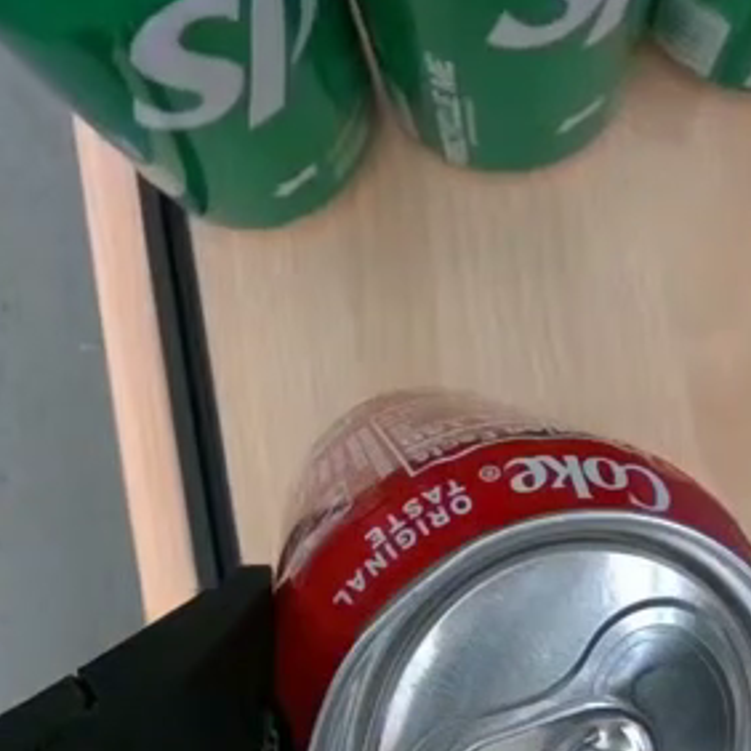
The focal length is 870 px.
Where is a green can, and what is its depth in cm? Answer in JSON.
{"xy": [501, 46], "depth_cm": 16.1}
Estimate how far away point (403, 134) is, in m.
0.232
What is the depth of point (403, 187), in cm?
23.2
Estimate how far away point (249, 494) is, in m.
0.228
